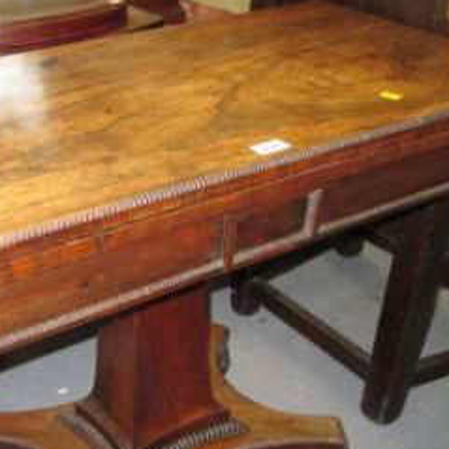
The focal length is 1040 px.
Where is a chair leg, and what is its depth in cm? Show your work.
Pixel: (408, 307)
Edge pixels: (378, 421), (436, 201)
Size in pixels = sqrt((436 - 378)^2 + (421 - 201)^2) = 228 px
Real size: about 36.9 cm
Depth = focal length * real size / size in pixels = 1040 * 36.9 / 228 = 168.3 cm
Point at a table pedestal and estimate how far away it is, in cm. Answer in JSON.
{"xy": [145, 444], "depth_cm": 162.8}
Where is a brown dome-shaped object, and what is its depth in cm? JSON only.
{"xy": [29, 10], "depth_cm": 174.5}
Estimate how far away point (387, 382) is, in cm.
179.4
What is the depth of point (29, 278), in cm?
114.0
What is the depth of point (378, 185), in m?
1.30
